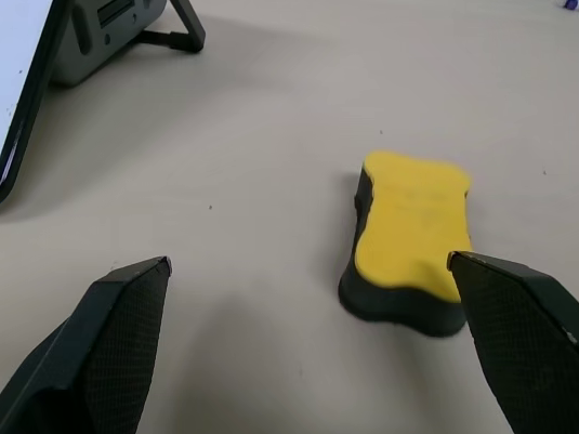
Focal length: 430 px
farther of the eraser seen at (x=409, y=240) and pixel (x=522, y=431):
The eraser seen at (x=409, y=240)
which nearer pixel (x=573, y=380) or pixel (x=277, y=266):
Pixel (x=573, y=380)
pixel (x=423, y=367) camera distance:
122 millimeters
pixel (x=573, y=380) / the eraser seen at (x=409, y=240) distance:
74 millimeters
